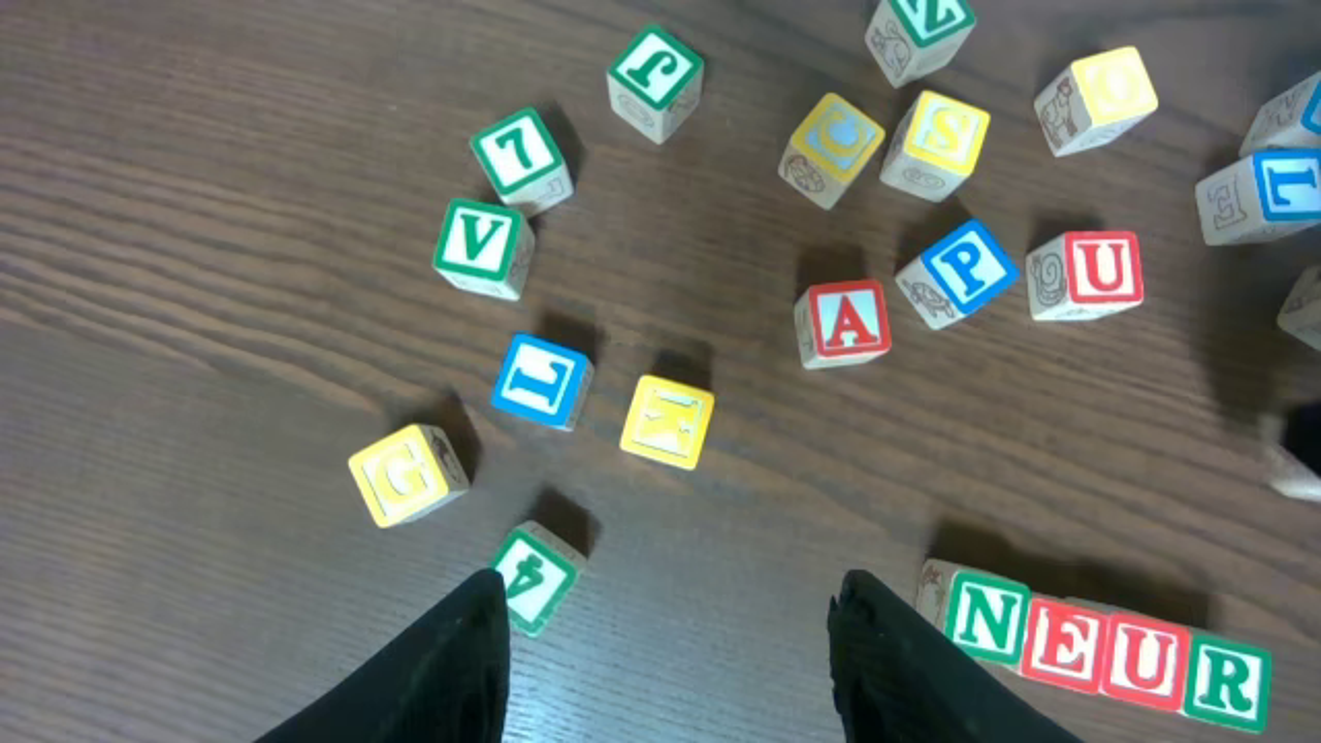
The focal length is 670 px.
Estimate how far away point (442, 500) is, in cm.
26.0
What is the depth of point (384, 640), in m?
0.28
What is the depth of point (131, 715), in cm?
27.0
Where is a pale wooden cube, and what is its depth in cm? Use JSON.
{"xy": [1084, 269], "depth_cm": 26.6}
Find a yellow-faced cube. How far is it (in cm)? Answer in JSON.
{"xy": [409, 477], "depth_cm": 25.3}
